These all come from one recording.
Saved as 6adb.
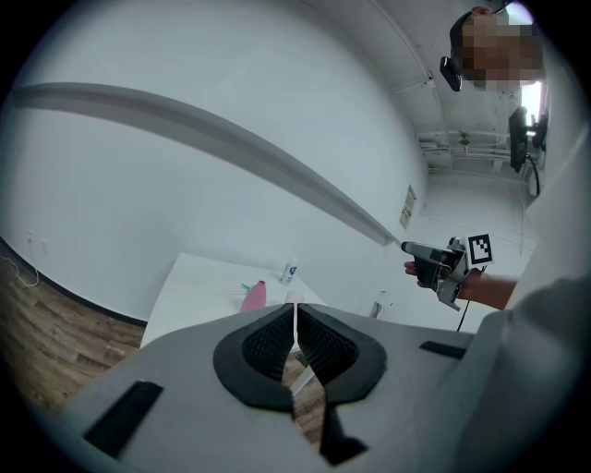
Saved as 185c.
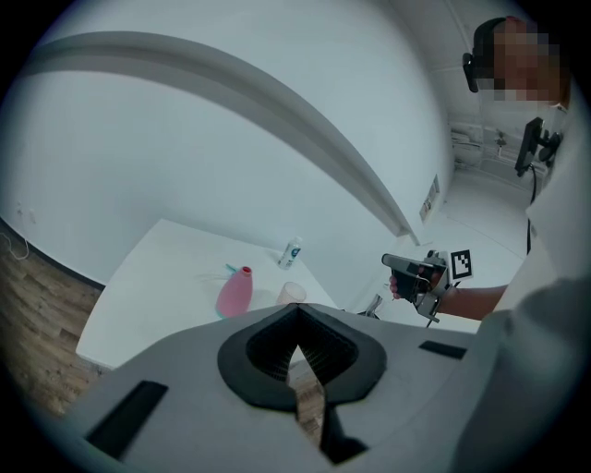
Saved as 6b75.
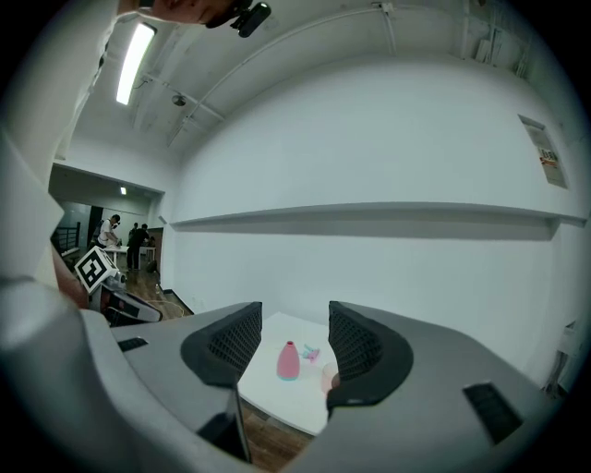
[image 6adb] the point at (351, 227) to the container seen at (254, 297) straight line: 114 cm.
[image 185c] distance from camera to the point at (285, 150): 64 cm.
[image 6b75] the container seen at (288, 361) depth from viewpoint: 37 cm.
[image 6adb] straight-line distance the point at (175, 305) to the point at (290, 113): 102 cm.
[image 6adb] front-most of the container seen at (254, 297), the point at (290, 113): The container seen at (254, 297).
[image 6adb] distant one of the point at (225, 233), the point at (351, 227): The point at (351, 227).
